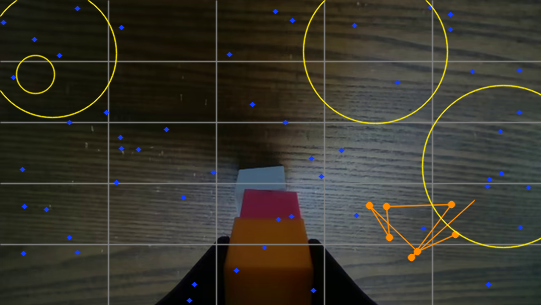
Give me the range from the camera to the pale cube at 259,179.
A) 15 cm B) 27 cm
A)

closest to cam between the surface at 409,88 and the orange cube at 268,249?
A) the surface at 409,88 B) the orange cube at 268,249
B)

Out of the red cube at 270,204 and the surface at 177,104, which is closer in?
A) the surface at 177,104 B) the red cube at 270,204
B)

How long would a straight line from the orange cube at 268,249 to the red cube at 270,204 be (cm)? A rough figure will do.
4 cm

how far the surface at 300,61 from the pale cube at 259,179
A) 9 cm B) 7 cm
B)

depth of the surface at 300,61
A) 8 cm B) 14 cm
B)

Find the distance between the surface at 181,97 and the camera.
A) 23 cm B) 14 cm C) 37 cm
B)

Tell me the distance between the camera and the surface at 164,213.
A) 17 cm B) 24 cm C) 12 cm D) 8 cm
A)

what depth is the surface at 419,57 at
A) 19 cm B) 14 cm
B)

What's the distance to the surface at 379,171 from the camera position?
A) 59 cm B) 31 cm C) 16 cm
C)

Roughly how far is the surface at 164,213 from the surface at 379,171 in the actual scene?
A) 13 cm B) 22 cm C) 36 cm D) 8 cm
A)

